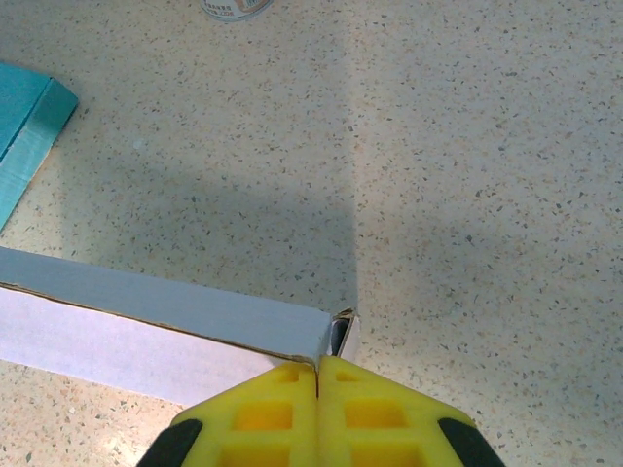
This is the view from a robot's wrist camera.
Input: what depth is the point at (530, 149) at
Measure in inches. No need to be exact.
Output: ~10 in
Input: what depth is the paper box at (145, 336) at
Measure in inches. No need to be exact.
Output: ~4 in
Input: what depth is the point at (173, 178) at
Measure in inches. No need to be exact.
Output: ~11 in
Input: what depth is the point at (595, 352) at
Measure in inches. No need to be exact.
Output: ~8 in
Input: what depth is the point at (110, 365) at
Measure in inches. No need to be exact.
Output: ~4 in
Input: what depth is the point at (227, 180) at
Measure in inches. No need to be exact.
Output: ~11 in
